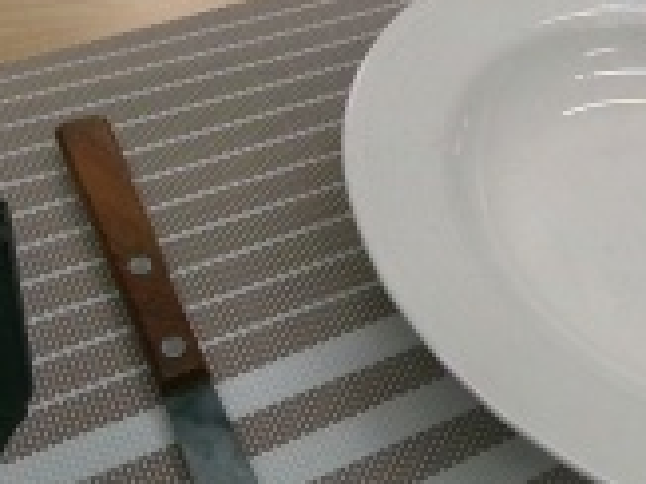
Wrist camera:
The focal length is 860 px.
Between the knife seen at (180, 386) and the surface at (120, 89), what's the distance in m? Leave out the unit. 0.122
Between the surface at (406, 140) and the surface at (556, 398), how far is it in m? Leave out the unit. 0.084
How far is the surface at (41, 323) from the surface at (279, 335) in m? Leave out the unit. 0.064
